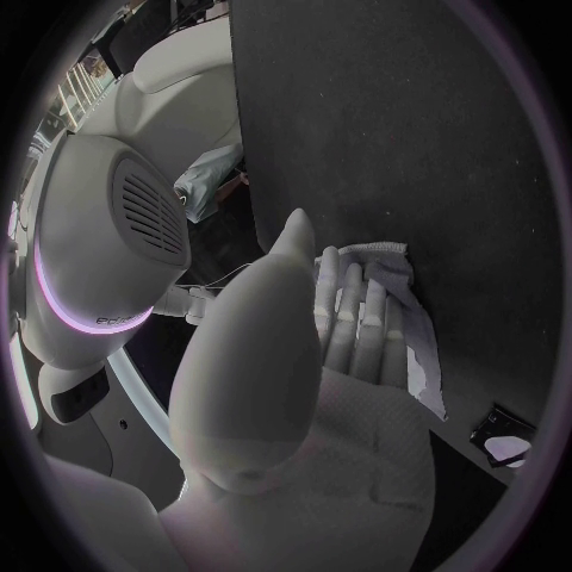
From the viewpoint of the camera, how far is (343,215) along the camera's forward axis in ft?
0.45

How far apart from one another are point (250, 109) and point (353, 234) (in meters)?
0.15

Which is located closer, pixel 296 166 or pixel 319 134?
pixel 319 134

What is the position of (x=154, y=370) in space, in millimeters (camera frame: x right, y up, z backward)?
(-1273, -630, -1150)

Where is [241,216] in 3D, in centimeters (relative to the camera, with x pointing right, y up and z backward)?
(-41.7, 51.1, -135.9)

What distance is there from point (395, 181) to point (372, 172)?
0.02m

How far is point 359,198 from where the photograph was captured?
108 mm

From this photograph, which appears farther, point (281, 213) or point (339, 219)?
point (281, 213)

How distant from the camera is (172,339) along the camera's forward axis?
1204 mm

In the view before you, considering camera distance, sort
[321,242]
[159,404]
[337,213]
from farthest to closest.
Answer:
[159,404], [321,242], [337,213]

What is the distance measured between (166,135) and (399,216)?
294 mm

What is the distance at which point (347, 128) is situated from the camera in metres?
0.08

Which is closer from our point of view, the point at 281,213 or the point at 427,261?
the point at 427,261

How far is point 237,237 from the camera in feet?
4.52

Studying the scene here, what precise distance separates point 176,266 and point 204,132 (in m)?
0.19

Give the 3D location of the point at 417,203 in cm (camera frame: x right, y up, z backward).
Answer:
(7.3, 3.8, -6.9)

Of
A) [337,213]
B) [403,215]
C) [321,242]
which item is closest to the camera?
[403,215]

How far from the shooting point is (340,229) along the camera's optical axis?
155mm

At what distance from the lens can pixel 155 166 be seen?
0.17 metres

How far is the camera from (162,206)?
191 mm

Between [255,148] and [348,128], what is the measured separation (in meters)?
0.15

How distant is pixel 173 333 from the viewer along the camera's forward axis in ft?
3.95

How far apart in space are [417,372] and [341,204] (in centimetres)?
20.2
